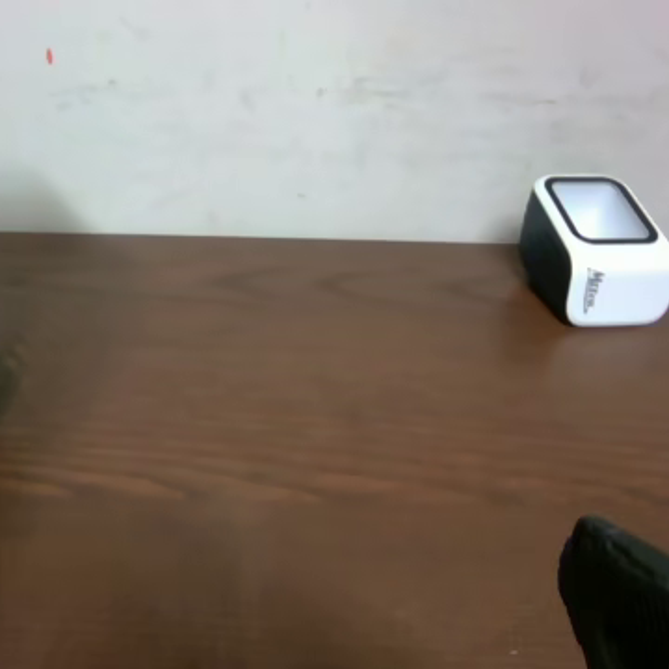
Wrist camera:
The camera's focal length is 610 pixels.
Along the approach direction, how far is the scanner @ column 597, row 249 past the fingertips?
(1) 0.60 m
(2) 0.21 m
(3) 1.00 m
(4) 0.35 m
(4) 0.35 m
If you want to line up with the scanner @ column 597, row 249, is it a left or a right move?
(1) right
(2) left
(1) right
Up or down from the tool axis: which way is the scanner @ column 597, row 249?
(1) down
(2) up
(1) down
